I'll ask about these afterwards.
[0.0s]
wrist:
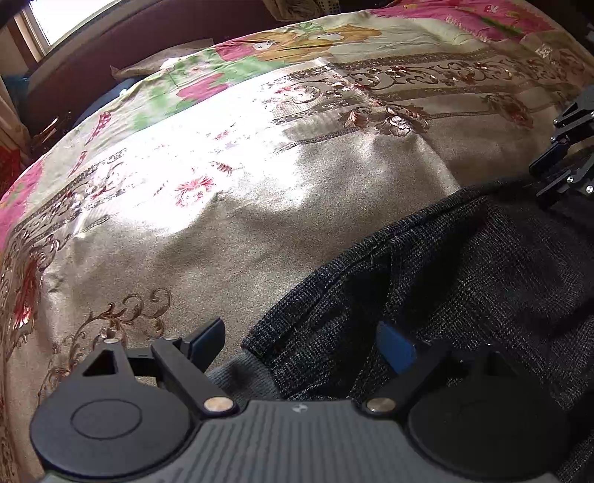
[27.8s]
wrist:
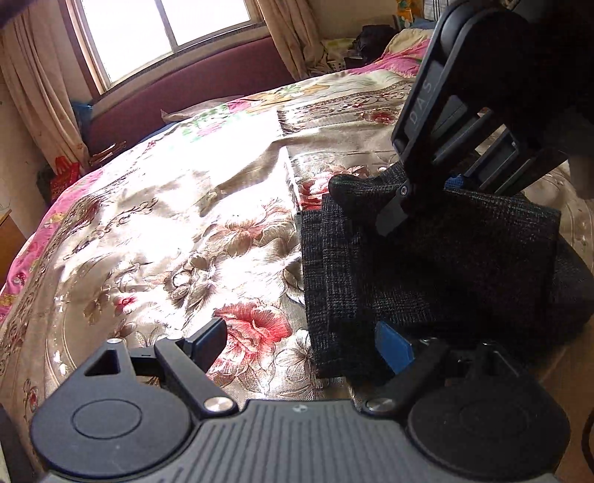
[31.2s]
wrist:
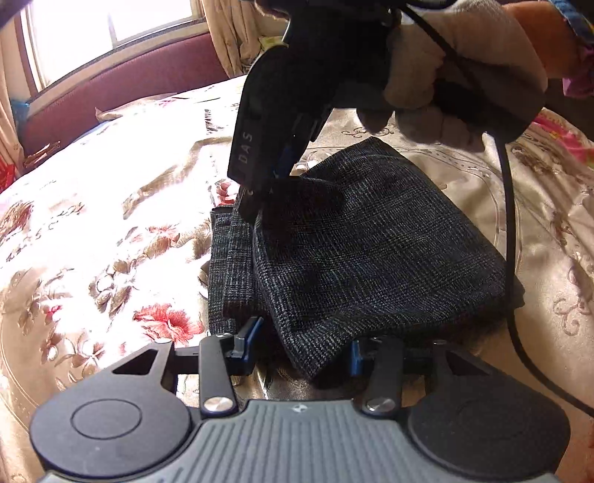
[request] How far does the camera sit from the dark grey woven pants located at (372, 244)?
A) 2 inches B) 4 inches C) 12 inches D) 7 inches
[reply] D
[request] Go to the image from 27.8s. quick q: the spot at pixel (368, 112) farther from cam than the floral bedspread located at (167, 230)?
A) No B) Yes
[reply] B
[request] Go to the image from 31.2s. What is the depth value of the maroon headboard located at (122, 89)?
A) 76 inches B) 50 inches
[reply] B
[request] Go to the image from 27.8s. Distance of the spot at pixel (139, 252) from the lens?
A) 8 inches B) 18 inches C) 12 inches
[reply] C
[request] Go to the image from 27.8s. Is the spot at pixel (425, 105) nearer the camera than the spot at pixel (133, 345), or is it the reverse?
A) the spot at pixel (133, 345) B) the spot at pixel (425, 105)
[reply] B
